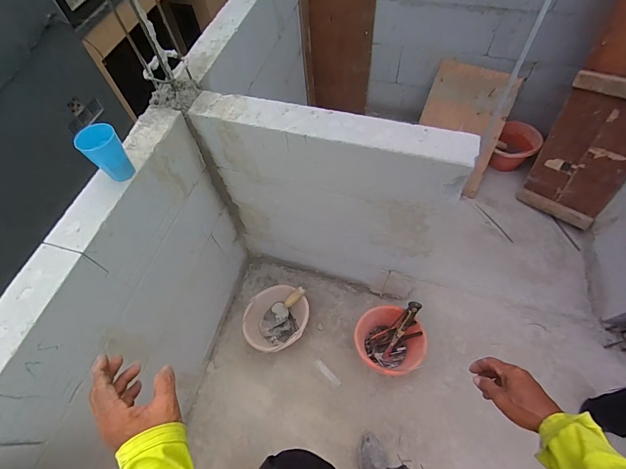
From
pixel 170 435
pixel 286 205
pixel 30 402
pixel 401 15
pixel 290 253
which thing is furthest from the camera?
pixel 401 15

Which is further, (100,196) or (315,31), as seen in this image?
(315,31)

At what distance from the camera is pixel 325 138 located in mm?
775

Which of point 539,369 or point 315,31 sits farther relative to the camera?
point 315,31

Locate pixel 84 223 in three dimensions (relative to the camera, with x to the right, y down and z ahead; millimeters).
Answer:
(-472, -23, 683)

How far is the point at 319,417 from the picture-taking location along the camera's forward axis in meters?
1.198

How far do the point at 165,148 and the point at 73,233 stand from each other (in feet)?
0.940

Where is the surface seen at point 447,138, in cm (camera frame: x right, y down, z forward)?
(30.7, -22.1, 76.0)

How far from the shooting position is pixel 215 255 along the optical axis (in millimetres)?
1198

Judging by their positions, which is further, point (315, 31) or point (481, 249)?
point (315, 31)

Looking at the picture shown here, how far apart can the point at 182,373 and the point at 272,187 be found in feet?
2.353

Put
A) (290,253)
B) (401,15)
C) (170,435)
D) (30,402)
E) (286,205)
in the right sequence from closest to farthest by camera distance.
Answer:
(170,435), (30,402), (286,205), (290,253), (401,15)

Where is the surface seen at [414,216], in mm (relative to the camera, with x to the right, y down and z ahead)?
(282, -50, 918)

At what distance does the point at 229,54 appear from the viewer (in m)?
1.032

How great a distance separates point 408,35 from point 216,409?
1.928 meters

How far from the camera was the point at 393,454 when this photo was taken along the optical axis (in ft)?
3.693

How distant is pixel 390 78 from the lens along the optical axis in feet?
6.246

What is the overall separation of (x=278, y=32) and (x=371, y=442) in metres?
1.642

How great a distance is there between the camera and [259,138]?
852mm

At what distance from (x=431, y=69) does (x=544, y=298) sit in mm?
1247

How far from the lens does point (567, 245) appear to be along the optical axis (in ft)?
4.912

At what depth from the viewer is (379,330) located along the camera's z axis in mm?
1324

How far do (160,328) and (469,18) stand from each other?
1836 millimetres
